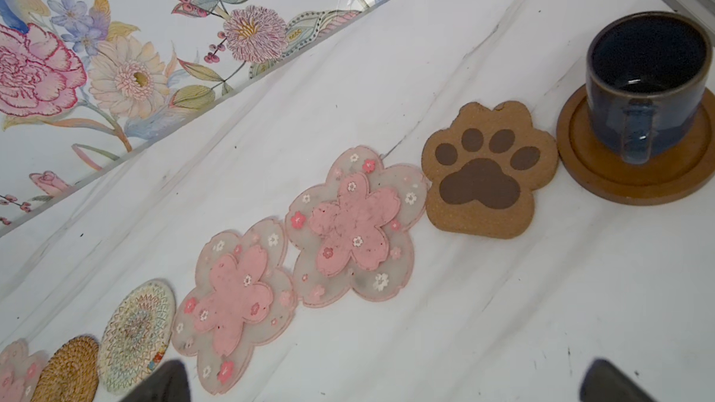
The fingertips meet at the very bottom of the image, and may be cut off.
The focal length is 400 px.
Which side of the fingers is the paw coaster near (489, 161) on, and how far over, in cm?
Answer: right: 10 cm
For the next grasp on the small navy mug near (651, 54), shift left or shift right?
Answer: right
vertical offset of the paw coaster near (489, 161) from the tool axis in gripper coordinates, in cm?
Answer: down: 7 cm
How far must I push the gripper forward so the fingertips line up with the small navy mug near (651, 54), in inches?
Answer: 8 in
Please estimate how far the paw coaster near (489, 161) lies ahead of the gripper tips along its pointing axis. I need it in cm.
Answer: 24 cm
